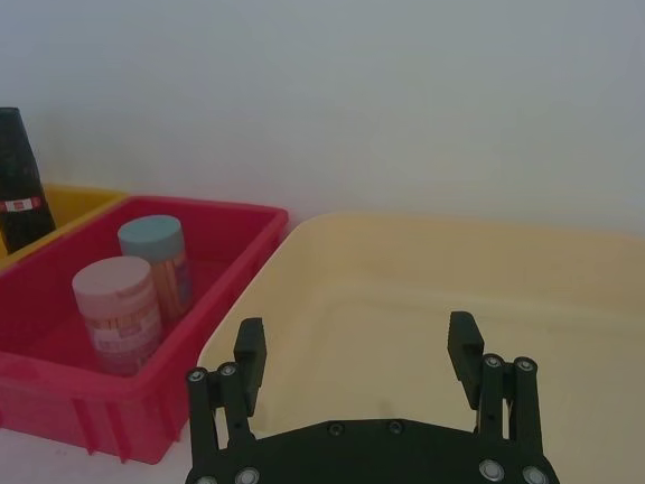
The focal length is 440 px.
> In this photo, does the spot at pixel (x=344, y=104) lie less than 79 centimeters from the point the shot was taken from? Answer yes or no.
yes
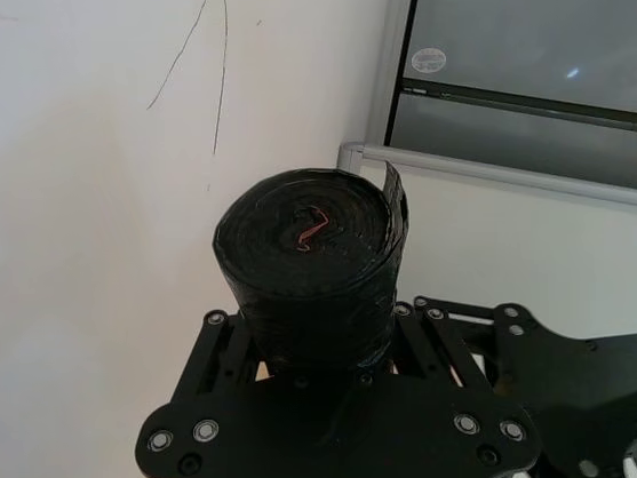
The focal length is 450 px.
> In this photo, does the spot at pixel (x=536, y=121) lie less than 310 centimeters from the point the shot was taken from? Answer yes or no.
yes
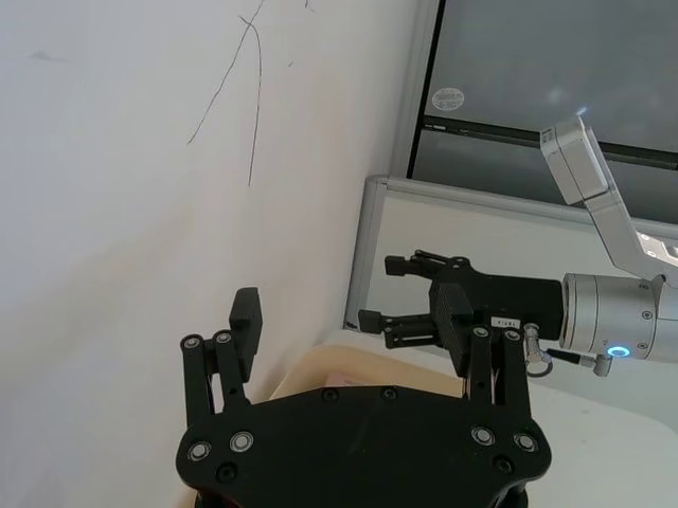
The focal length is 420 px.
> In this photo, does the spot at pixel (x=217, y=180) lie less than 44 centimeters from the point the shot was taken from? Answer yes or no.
yes
